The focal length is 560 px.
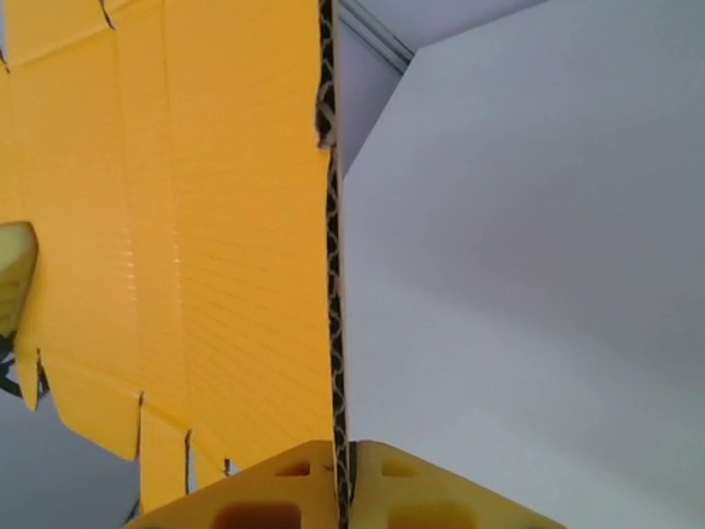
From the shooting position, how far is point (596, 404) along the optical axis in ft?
1.094

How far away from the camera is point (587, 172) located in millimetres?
436

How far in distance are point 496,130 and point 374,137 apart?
0.904 feet

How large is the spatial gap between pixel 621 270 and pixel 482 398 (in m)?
0.131

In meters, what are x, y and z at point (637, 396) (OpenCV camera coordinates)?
(0.162, 0.075, 0.316)

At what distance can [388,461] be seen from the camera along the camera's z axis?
0.271 feet

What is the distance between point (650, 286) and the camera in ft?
1.130

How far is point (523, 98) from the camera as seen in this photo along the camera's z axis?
1.833 ft

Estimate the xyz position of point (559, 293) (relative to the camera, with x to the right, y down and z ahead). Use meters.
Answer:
(0.148, 0.021, 0.398)

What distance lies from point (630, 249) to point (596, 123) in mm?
139

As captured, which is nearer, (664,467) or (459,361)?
(664,467)

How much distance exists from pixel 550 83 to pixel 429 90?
0.235m

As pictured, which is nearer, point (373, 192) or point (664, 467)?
point (664, 467)

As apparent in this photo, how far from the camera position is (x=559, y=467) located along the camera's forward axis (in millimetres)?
331

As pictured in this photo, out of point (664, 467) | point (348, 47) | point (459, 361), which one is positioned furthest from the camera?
point (348, 47)

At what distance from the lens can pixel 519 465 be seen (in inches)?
13.86

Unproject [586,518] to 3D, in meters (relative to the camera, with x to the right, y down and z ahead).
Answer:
(0.128, 0.139, 0.303)

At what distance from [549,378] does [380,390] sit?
17.5 cm

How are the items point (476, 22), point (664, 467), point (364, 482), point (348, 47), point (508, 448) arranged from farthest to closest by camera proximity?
point (348, 47)
point (476, 22)
point (508, 448)
point (664, 467)
point (364, 482)

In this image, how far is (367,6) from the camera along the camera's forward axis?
807 mm

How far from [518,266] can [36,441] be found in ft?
2.692

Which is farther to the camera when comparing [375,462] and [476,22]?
[476,22]

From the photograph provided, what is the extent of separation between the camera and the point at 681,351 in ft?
1.012
